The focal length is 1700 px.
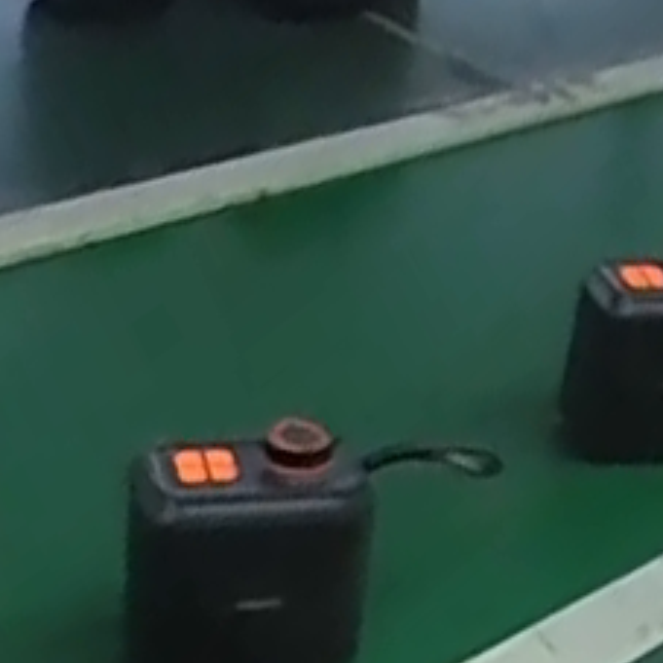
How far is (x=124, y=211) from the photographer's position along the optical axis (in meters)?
1.023

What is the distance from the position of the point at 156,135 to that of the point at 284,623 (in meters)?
0.694

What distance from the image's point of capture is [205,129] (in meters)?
1.273

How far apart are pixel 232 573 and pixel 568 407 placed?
246 millimetres

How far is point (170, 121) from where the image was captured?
50.26 inches

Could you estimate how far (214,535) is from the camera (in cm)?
62.2

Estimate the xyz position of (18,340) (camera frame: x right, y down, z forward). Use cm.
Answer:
(-19.1, 0.5, 104.6)

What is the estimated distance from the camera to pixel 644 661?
68.2 cm

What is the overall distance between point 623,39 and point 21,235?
0.578 m

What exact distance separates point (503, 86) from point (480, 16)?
14.3 centimetres

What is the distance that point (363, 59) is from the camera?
4.312 ft

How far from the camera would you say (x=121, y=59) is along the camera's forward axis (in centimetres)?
127.5

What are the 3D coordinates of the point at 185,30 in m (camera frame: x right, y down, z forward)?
(-0.110, -0.228, 1.286)

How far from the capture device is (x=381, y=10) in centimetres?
138.3

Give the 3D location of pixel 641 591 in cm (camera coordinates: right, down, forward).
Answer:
(13.4, 11.2, 72.9)

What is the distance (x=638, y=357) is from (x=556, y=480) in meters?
0.073

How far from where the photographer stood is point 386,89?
129.5 cm
